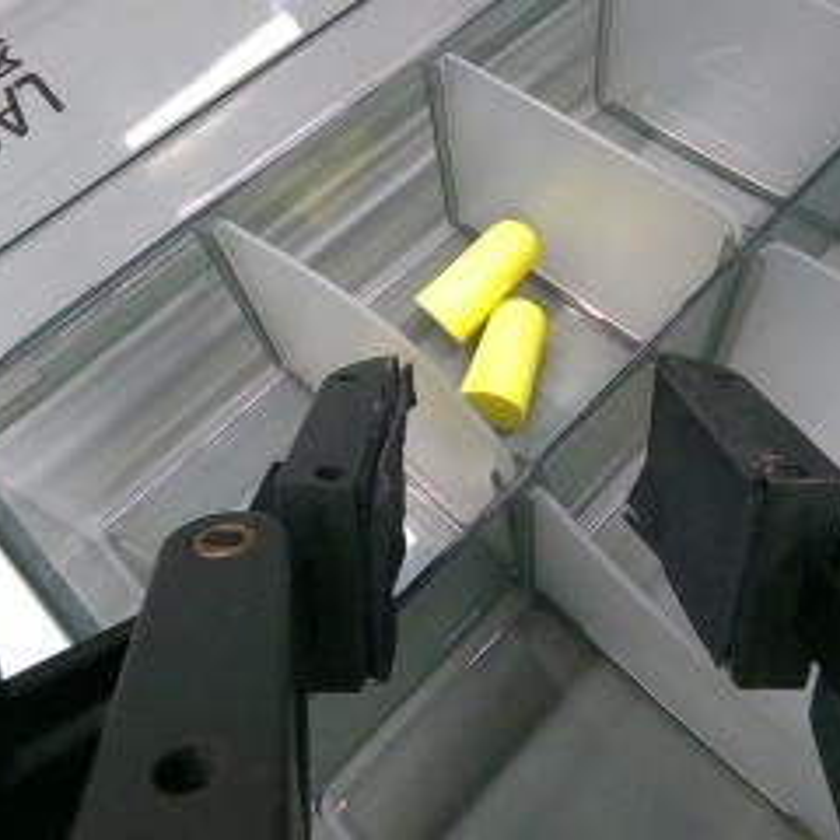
the yellow foam earplug at (488, 271) actual length (centimeters): 2.5
the yellow foam earplug at (488, 271) width (centimeters): 1.1
the yellow foam earplug at (488, 271) range from camera (centimeters): 13.9
